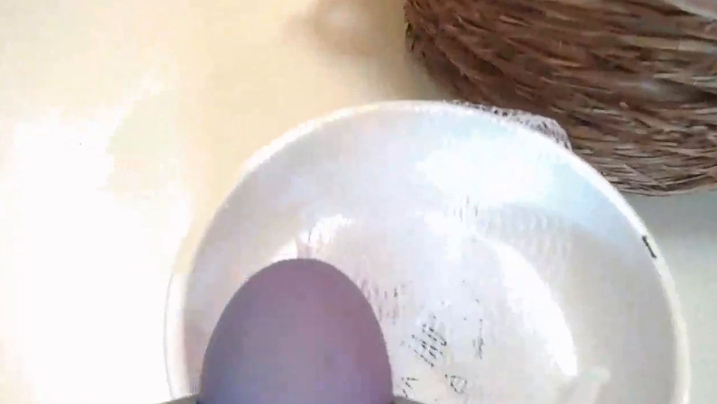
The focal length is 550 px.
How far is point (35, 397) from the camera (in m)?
0.186
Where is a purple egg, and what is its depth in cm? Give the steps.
Location: (294, 375)
Edges: (199, 389), (392, 389)
Size in pixels = 392 - 199 = 193 px
Physical size ≈ 4.3 cm
Depth = focal length × physical size / size in pixels = 550 × 4.3 / 193 = 12.3 cm
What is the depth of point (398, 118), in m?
0.171
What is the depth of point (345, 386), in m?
0.116
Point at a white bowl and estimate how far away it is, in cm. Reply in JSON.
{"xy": [517, 284], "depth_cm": 17.5}
